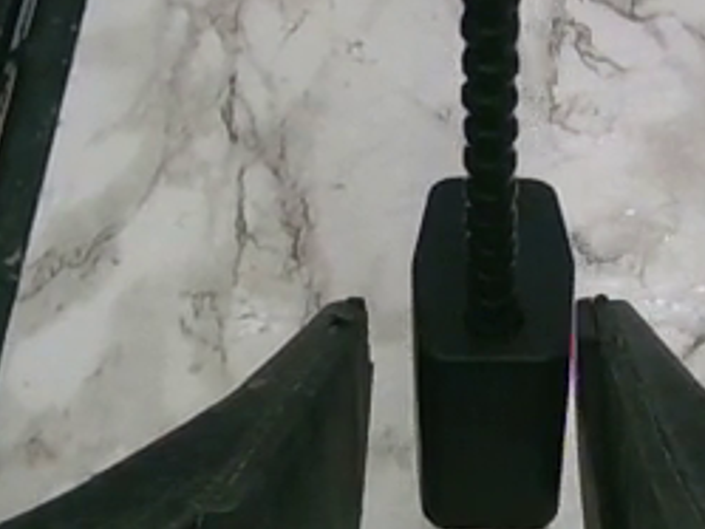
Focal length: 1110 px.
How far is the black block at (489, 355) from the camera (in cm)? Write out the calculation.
Actual span ≈ 1.6 cm
Edge pixels: (417, 355), (570, 355)
Span in the image = 570 - 417 = 153 px
Depth = focal length · actual span / span in the image = 1110 · 1.6 / 153 = 11.6 cm
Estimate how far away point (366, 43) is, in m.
0.437
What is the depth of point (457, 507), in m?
0.127
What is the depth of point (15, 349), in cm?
38.7
